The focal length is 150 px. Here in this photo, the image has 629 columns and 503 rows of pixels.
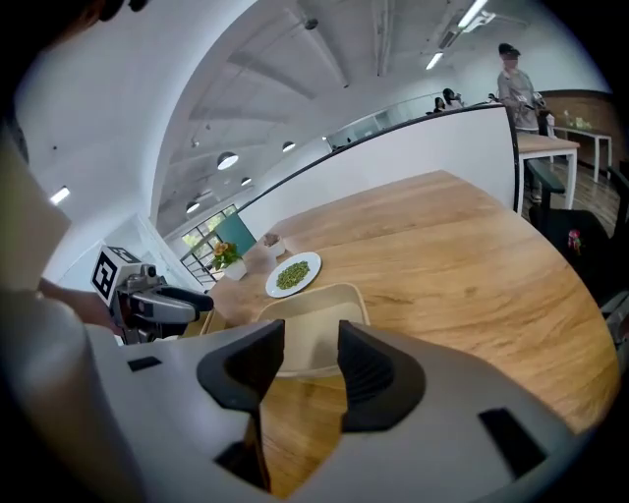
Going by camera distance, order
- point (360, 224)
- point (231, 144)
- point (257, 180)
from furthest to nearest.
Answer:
1. point (257, 180)
2. point (231, 144)
3. point (360, 224)

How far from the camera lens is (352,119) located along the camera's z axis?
4.490 m

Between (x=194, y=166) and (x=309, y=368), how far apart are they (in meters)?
5.443

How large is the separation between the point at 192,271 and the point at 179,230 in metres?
2.736

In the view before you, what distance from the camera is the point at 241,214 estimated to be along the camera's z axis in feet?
3.749

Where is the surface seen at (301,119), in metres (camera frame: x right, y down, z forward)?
(-0.479, -4.446, 4.171)

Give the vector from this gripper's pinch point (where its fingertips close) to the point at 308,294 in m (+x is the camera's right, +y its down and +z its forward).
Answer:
(-0.004, 0.020, 0.119)

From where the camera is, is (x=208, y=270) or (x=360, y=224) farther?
(x=208, y=270)

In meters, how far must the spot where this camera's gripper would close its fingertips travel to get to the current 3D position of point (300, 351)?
0.130

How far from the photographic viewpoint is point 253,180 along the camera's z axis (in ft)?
20.978

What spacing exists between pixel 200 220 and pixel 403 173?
22.599 ft

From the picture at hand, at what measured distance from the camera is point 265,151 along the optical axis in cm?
524.7

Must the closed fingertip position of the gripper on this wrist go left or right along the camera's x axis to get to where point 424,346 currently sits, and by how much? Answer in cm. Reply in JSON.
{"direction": "right", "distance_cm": 6.1}

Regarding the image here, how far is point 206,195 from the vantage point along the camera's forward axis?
4901 millimetres

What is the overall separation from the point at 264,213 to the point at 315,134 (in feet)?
18.452

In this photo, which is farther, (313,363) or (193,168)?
(193,168)

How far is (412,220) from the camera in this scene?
32.7 centimetres

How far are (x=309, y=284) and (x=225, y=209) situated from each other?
729.3 cm

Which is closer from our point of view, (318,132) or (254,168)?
(318,132)

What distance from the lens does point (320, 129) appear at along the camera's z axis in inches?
186.43

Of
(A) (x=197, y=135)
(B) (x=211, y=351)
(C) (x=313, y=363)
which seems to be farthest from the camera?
(A) (x=197, y=135)

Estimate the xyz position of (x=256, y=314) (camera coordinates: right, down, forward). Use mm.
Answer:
(-132, 150, 301)

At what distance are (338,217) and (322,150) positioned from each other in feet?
19.586

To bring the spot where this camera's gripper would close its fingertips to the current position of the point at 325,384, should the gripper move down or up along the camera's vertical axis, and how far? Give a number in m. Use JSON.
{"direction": "down", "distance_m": 0.109}

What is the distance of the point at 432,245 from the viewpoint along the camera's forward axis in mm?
235

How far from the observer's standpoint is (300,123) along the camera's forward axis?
4.326 m

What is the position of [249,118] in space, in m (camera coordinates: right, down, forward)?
(-1.879, -3.690, 3.214)
